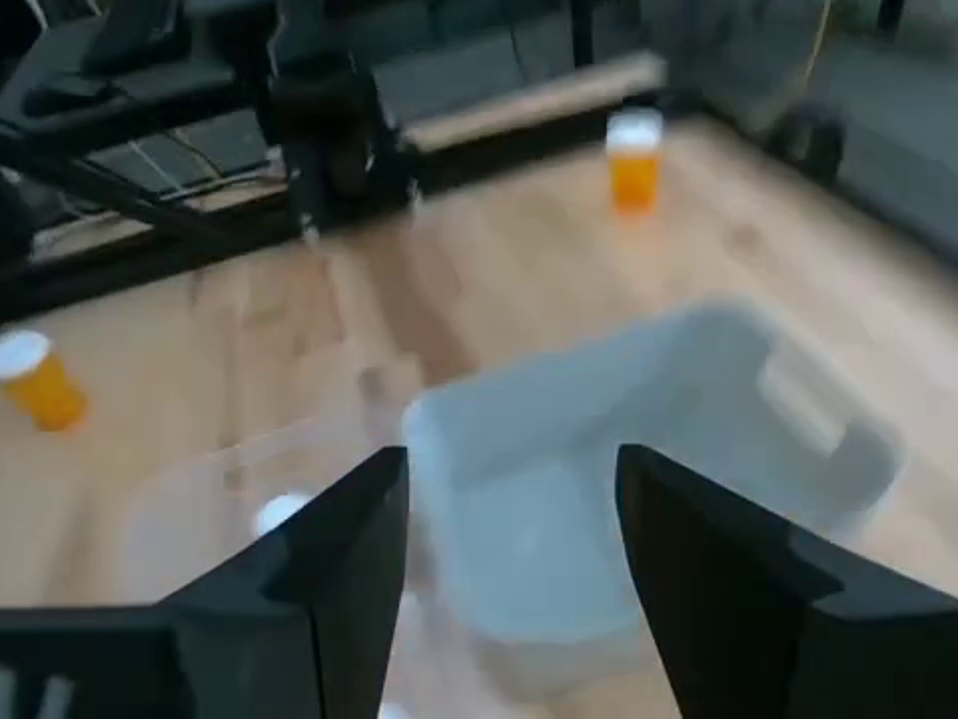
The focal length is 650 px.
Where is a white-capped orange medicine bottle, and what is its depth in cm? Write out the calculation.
Position in the image: (635, 126)
Opposite edges: (610, 159), (660, 162)
Apparent span = √((660 - 610)² + (162 - 159)²) = 50 px
True span ≈ 4.3 cm
Distance from the camera = focal length × true span / apparent span = 650 × 4.3 / 50 = 55.9 cm
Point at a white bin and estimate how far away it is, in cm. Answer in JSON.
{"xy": [697, 386], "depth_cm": 37.8}
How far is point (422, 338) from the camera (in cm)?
49.5
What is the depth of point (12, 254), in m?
0.631
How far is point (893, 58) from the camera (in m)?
2.746
